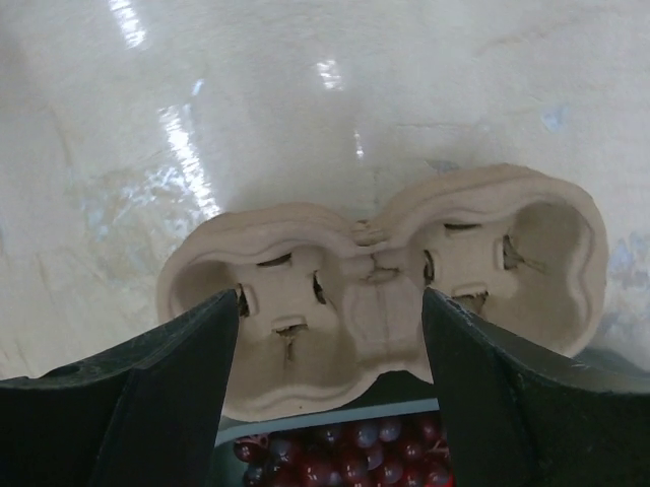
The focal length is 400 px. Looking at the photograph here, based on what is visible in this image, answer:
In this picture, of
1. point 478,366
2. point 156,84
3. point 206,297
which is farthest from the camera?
point 156,84

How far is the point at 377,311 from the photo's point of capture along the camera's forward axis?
0.196 m

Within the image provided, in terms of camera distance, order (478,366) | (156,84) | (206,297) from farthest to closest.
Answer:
(156,84) → (206,297) → (478,366)

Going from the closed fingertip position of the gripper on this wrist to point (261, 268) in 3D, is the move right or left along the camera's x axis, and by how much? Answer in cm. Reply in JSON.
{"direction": "left", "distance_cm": 3.9}

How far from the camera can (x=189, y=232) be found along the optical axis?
26.1cm

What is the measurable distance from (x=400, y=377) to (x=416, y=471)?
7.9cm

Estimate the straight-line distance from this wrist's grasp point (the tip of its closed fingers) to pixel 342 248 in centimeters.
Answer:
4.4

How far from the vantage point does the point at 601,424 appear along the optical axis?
5.0 cm

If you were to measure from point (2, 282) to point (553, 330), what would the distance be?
1.147 ft

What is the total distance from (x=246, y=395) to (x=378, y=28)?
0.215 m

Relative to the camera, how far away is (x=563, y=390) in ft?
0.191

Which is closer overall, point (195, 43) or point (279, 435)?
point (195, 43)

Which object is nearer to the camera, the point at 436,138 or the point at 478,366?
the point at 478,366

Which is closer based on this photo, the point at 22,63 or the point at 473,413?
the point at 473,413

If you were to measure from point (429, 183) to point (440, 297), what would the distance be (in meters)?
0.080

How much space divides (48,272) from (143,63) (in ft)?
0.511

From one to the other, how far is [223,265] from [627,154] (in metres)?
0.254

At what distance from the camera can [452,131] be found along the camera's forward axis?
0.791 feet

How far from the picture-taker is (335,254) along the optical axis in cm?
19.1

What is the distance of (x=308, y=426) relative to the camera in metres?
0.248

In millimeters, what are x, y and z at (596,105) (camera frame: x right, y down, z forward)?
(158, -87, 237)

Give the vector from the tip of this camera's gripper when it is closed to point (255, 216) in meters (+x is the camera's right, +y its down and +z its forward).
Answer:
(-0.037, -0.034, 0.047)

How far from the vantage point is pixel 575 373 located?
0.237ft

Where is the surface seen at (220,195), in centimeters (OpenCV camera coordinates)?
(-7.1, -3.5, 25.3)

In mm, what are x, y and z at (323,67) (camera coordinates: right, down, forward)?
(-6, -105, 229)

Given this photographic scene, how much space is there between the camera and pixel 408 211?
184 millimetres

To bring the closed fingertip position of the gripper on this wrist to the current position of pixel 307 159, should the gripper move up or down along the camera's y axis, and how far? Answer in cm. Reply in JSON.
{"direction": "up", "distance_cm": 7.3}
